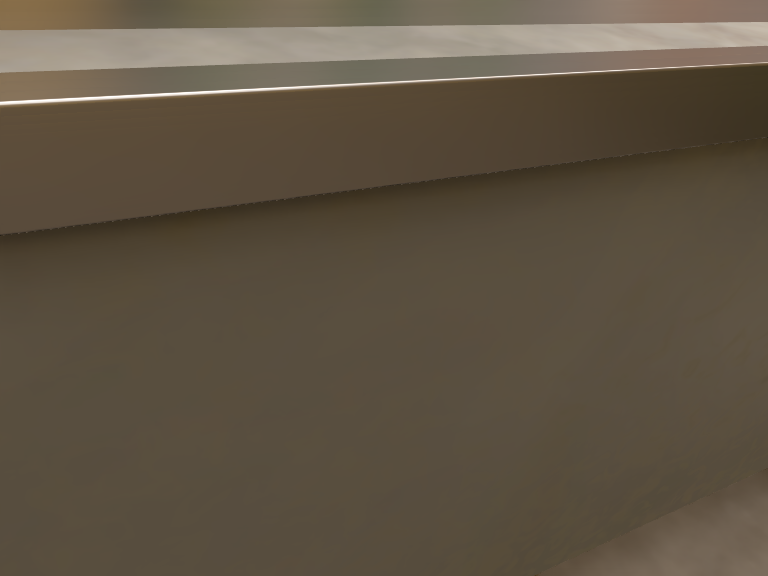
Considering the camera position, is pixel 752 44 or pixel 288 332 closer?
pixel 288 332

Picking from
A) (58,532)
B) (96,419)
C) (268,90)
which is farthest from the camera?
(58,532)

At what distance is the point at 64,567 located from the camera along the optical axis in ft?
1.329

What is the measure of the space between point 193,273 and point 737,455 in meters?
0.797

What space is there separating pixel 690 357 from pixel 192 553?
46.2 centimetres

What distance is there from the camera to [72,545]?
39.7 centimetres

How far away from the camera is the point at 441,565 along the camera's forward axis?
0.650 m

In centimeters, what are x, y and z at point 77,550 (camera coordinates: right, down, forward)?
(-17.8, 15.3, 40.2)

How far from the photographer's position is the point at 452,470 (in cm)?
55.4

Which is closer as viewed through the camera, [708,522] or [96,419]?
[96,419]

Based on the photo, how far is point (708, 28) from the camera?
0.446m

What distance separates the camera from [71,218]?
256 millimetres

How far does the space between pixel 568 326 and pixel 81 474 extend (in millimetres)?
336

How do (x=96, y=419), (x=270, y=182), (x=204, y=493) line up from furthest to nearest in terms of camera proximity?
1. (x=204, y=493)
2. (x=96, y=419)
3. (x=270, y=182)

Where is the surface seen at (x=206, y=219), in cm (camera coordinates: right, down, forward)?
(-8.0, -3.1, 31.2)

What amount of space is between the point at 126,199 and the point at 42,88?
0.047 metres

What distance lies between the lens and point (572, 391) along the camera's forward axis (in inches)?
22.44

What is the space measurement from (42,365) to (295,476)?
19.4 centimetres

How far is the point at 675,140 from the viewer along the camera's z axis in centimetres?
39.7

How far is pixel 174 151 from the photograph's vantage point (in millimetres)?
260

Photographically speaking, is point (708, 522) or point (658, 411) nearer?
point (658, 411)

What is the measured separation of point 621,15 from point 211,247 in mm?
304

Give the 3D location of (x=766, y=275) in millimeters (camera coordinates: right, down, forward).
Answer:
(339, -11, 612)
